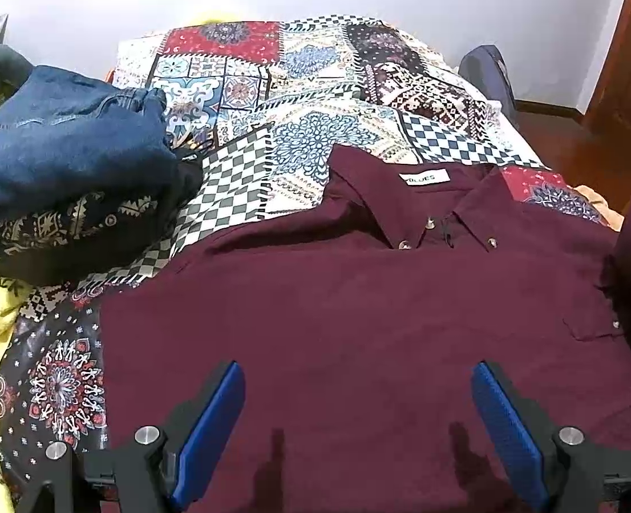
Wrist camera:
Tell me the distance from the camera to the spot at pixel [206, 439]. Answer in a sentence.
Its depth is about 78 millimeters.
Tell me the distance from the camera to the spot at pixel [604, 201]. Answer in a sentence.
Its depth is about 422 millimeters.
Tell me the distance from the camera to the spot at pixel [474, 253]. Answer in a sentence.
Its depth is about 271 millimeters.
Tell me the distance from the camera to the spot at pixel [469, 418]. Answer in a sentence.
Its depth is about 154 millimeters.
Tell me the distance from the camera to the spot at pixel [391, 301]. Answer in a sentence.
Its depth is about 225 millimeters.
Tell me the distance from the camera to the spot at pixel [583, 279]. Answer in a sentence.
Its depth is about 256 millimeters.
